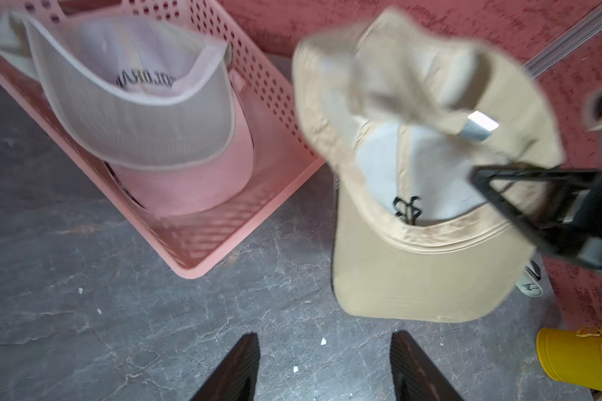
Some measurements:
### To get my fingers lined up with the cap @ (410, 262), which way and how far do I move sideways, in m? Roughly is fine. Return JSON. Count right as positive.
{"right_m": 0.08}

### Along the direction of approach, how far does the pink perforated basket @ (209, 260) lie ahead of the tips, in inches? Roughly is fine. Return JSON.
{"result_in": 5}

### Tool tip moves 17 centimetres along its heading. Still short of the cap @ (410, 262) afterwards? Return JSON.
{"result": false}

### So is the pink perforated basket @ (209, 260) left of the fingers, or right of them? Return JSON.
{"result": "left"}

